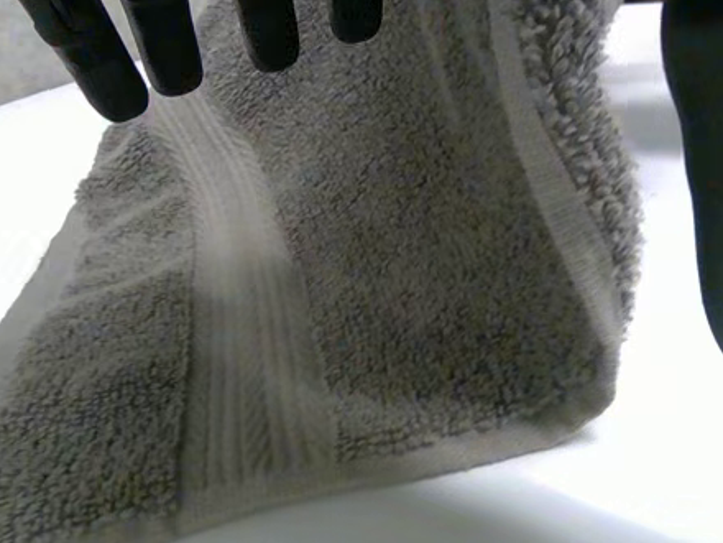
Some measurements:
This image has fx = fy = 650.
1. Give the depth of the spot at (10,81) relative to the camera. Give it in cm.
Approx. 67.8 centimetres
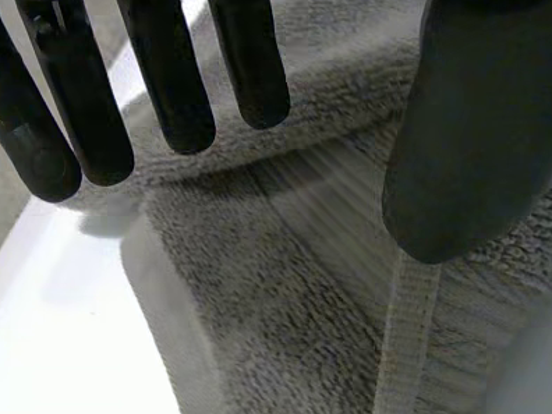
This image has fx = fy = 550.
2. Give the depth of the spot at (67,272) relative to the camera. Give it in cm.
Approx. 38.8 centimetres
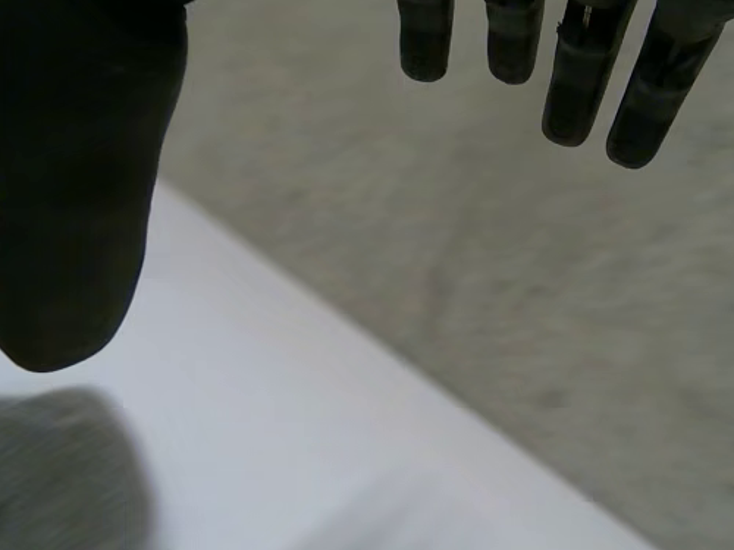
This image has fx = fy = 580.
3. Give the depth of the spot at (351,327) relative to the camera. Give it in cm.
Approx. 73.4 centimetres
